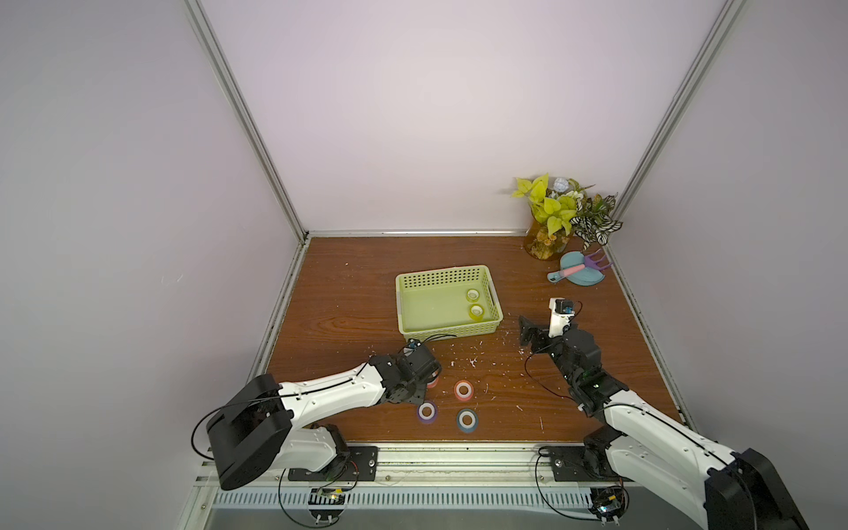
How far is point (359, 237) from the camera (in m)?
1.244
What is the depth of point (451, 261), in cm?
114.9
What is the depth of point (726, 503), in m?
0.397
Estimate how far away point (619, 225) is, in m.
0.954
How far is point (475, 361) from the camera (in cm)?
91.1
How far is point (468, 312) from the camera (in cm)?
100.6
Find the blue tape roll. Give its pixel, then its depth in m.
(467, 418), 0.813 m
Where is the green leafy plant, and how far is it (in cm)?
(587, 219), 91.3 cm
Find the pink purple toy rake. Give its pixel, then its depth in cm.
(588, 263), 113.3 cm
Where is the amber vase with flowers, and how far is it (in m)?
(543, 245), 1.104 m
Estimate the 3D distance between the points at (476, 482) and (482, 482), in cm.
1.3
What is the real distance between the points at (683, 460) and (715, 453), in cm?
4.1
